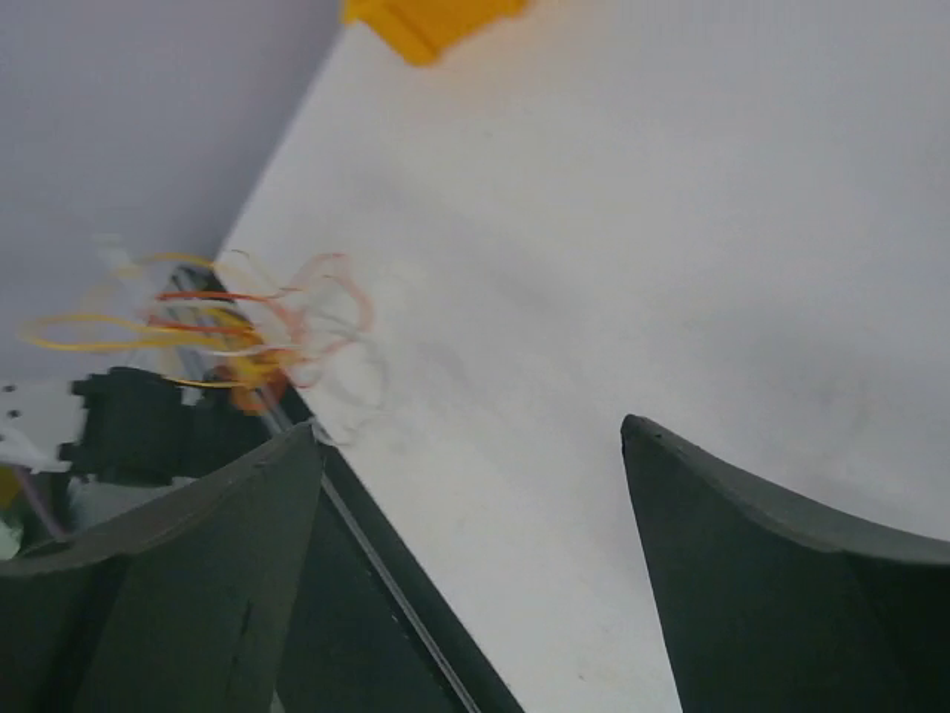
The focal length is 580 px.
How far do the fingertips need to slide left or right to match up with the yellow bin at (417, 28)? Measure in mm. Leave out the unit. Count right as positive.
-48
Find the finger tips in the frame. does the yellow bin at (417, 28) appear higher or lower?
Higher
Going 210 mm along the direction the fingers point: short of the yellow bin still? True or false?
True
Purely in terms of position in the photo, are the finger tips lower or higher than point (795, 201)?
Lower
